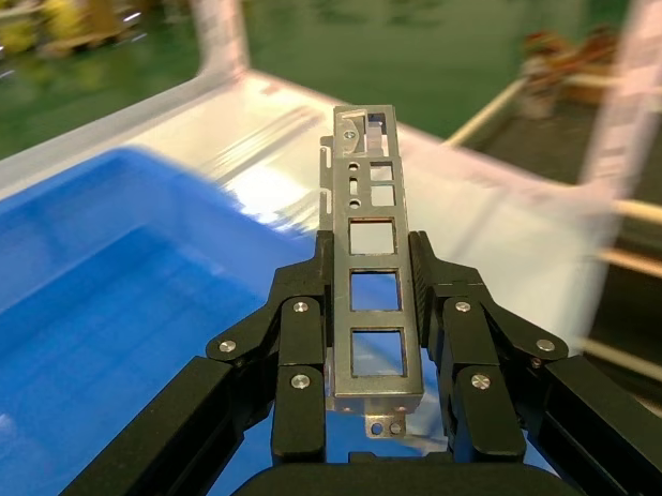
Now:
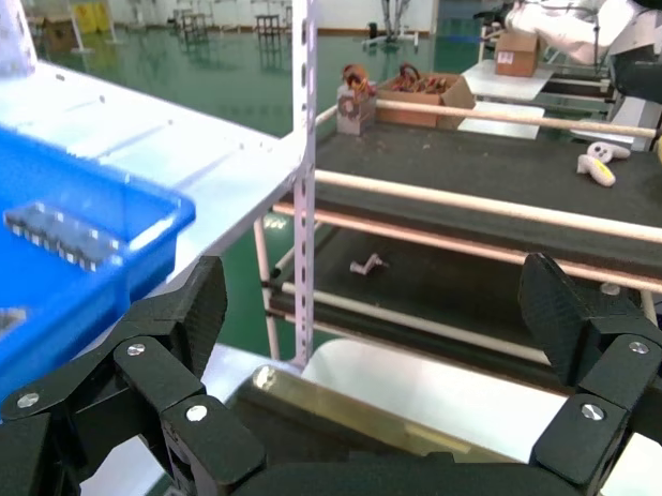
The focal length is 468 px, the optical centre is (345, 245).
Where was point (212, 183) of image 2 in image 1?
[489, 254]
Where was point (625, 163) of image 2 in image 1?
out of view
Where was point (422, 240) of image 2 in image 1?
[648, 269]
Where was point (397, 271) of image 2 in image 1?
hidden
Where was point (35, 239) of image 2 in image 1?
hidden
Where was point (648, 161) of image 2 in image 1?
out of view
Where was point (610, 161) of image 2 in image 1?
out of view
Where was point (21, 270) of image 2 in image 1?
hidden
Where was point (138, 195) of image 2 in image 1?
hidden
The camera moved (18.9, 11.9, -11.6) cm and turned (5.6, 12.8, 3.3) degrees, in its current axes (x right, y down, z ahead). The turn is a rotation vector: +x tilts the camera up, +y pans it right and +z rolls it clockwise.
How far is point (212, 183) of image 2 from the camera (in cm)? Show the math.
Match in image 1: (489, 254)
Lens distortion: small
Corrected for the turn = (489, 254) rotated by (-5.6, -12.8, -3.3) degrees = (382, 294)
Shift in x = 382 - 212 = 170 px
Pixels from centre = 382 - 345 = 37 px
Depth = (focal length × move right - pixels from centre × move ahead) / shift = (468 × 18.9 - 37 × (-11.6)) / 170 = (8845.2 - (-429.2)) / 170 = 9274.4 / 170 = 54.6 cm
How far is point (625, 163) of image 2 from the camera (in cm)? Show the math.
Match in image 1: out of view, so can't triangulate
Depth ≈ 133.4 cm
